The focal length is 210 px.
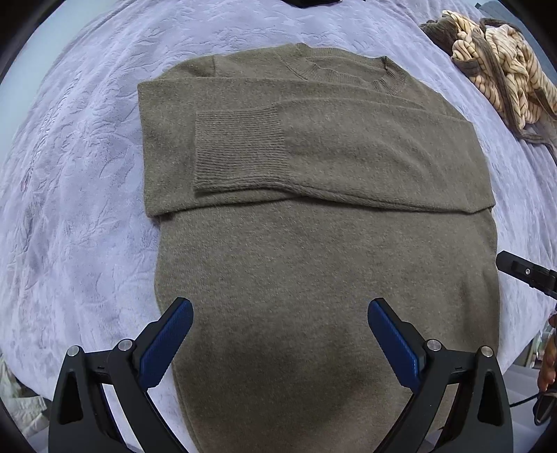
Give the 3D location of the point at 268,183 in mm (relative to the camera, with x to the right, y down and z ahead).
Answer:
(-9, -43, 165)

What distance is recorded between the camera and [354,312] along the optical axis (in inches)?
6.31

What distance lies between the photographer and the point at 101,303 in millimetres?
144

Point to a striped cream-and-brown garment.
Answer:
(501,79)

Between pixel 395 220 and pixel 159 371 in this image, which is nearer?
pixel 159 371

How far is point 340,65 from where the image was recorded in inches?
7.61

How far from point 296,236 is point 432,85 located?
345 millimetres

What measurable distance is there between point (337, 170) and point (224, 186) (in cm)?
9.6

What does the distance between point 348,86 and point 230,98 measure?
0.432 feet

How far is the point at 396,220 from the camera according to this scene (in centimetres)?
17.7

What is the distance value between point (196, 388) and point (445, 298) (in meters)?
0.250

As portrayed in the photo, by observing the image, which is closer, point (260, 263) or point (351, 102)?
point (260, 263)

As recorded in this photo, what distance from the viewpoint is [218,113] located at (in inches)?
6.60

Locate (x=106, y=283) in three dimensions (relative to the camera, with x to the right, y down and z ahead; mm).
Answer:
(-159, 42, 147)

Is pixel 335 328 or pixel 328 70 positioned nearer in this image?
pixel 335 328

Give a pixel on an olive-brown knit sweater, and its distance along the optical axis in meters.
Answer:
[312,244], 0.166 meters

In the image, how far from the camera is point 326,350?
15.3 centimetres

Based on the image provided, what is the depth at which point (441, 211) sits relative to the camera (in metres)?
0.186

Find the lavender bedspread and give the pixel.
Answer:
[77, 208]

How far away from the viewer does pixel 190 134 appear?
0.533 ft
